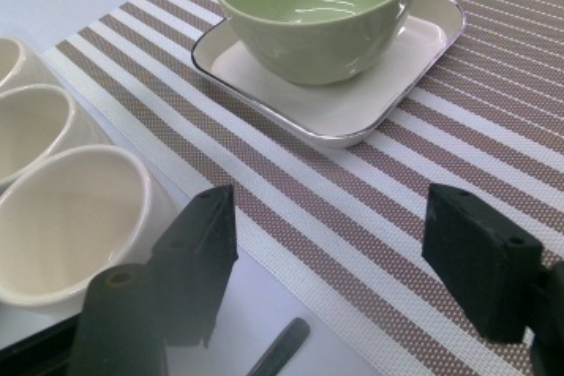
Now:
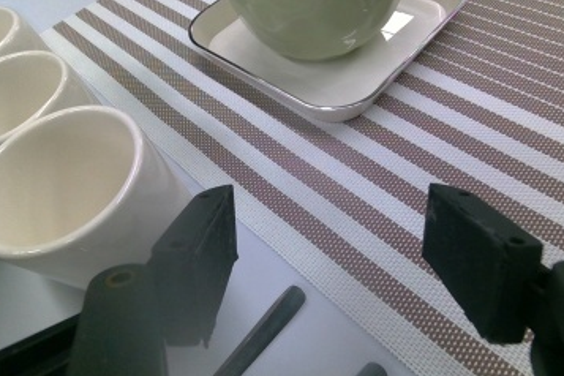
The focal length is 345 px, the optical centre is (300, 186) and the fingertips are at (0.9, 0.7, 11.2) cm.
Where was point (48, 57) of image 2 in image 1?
[54, 90]
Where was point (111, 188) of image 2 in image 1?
[121, 233]
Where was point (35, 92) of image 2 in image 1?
[43, 126]
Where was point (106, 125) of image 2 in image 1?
[114, 166]
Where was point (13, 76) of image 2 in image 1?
[20, 109]
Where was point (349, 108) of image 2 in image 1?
[353, 137]
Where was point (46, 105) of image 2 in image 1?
[55, 142]
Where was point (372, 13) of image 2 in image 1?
[374, 41]
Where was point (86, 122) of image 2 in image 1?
[94, 162]
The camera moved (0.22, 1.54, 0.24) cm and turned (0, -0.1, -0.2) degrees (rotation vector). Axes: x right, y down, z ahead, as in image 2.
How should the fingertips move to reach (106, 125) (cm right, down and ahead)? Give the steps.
Same point in image 1: (114, 166)
Lens distortion: small
Without the rotation = (114, 166) rotated by (0, 0.1, 0.2) degrees = (115, 165)
Shift in y = 165 − 125 = 40 px
Pixels from centre = 165 − 186 = -21 px
Depth = (focal length × move down − pixels from centre × move ahead) / shift = (345 × 1.54 − (-21) × 0.24) / 40 = (531.3 − (-5.04)) / 40 = 536.34 / 40 = 13.4 cm
Right of the camera = (x − centre x) × depth / focal length = (106 − 300) × 13.4 / 345 = -7.5 cm
Down from the camera = (y − centre y) × depth / focal length = (125 − 186) × 13.4 / 345 = -2.4 cm
From the fingertips = (right, down, depth) − fingertips = (-7.5, -2.4, 13.4) − (0.9, 0.7, 11.2) = (-8.4, -3.1, 2.2) cm
If I closed now, would that point be between the fingertips? no
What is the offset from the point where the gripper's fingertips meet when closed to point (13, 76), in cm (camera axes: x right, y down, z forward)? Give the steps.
Same point in image 1: (20, 109)
Lens distortion: small
Without the rotation = (20, 109) rotated by (0, 0.1, 0.2) degrees = (21, 108)
Shift in y = 108 − 76 = 32 px
Pixels from centre = 108 − 186 = -78 px
Depth = (focal length × move down − pixels from centre × move ahead) / shift = (345 × 1.54 − (-78) × 0.24) / 32 = (531.3 − (-18.72)) / 32 = 550.02 / 32 = 17.2 cm
Right of the camera ≈ -14.5 cm
Down from the camera ≈ -5.6 cm
From the fingertips = (right, down, depth) − fingertips = (-14.5, -5.6, 17.2) − (0.9, 0.7, 11.2) = (-15.4, -6.3, 6.0) cm
If I closed now, would that point be between the fingertips? no
